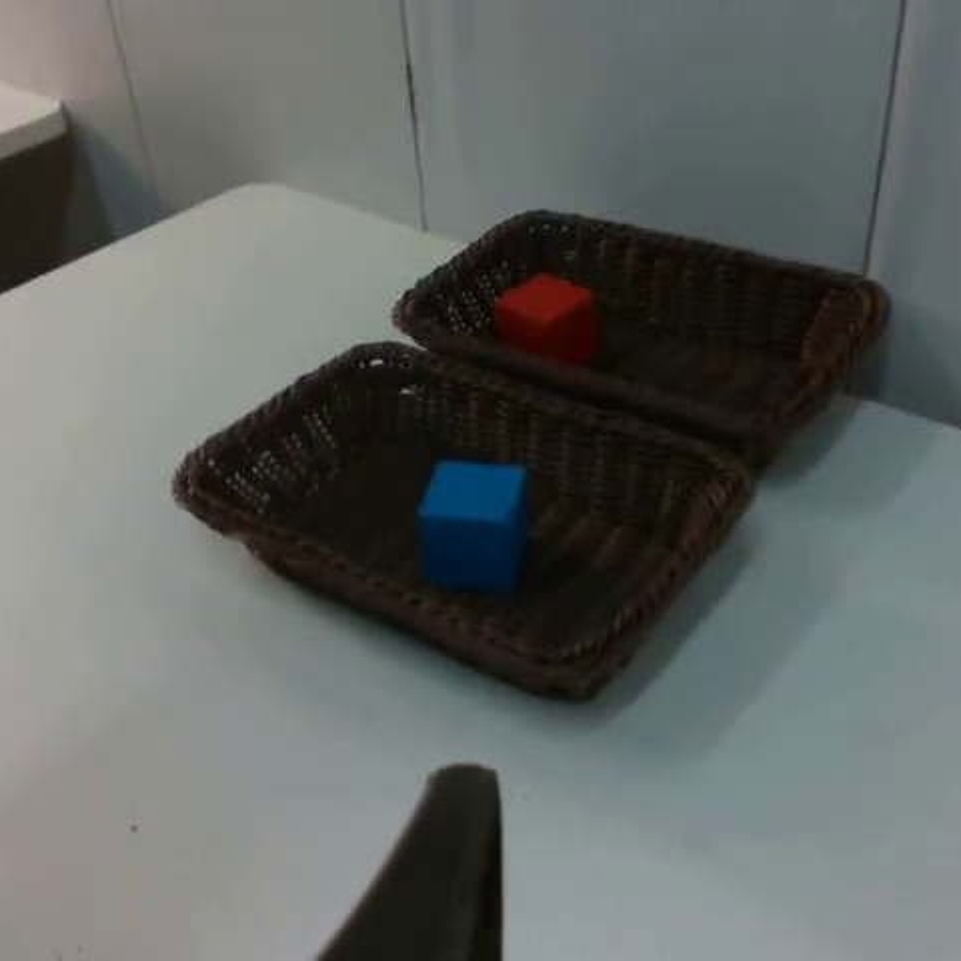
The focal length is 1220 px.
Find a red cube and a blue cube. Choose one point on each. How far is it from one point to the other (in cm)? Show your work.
Red cube: at (547, 319), depth ~ 79.4 cm
Blue cube: at (473, 515), depth ~ 64.2 cm
Gap across the image ~ 13.5 cm
Depth gap = 79.4 - 64.2 = 15.2 cm
Distance = sqrt(gap across the image**2 + depth gap**2) = sqrt(13.5**2 + 15.2**2) = 20.3 cm
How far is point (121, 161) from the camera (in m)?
1.31
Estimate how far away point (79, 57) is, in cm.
125.7
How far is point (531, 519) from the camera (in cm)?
71.7
